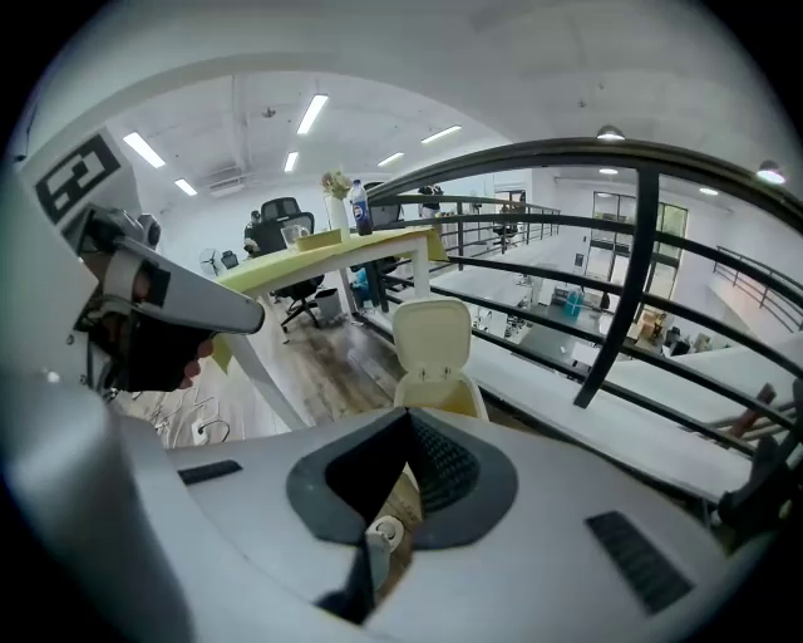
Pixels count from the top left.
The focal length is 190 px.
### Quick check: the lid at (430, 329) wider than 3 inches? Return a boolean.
True

